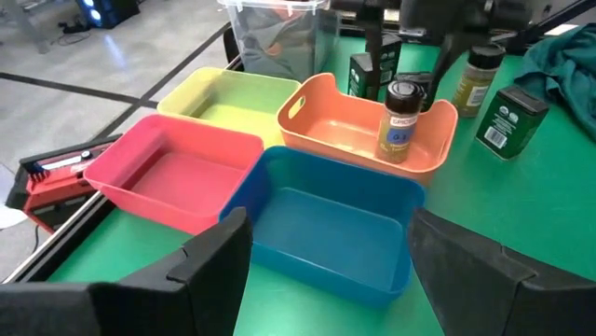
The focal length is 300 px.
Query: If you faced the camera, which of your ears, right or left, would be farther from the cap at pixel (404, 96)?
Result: right
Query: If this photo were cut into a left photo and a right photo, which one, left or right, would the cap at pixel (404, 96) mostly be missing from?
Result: left
